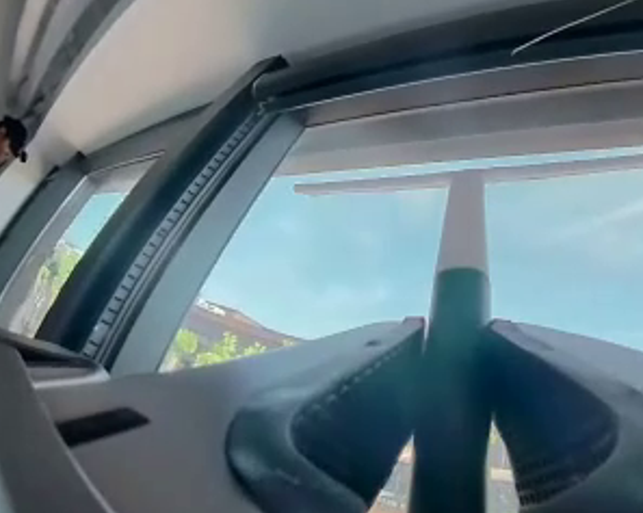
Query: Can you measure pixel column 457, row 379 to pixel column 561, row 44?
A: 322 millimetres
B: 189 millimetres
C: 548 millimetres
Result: A: 322 millimetres
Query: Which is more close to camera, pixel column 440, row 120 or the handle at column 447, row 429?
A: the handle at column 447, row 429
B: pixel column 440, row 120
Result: A: the handle at column 447, row 429
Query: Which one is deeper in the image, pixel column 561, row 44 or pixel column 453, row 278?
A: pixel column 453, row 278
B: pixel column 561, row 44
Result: B: pixel column 561, row 44
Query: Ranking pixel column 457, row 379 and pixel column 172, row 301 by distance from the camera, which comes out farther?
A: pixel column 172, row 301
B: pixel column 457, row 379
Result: A: pixel column 172, row 301
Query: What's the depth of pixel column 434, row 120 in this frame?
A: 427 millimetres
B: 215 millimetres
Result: A: 427 millimetres
